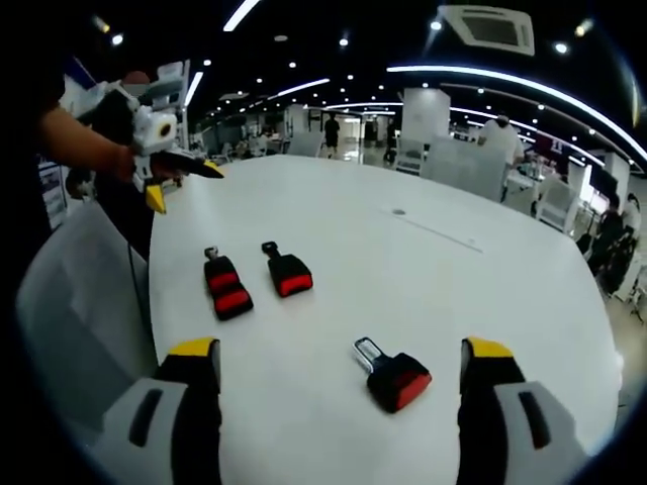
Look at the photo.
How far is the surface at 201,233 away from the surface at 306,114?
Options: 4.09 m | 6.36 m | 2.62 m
6.36 m
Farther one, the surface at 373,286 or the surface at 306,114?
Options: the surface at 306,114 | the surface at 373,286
the surface at 306,114
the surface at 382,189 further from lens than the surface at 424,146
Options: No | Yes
No
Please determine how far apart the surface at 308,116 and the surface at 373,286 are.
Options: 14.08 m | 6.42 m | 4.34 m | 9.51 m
6.42 m
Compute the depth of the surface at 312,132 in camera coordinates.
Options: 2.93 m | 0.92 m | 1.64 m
1.64 m
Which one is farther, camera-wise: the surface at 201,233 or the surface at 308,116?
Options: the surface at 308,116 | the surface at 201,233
the surface at 308,116
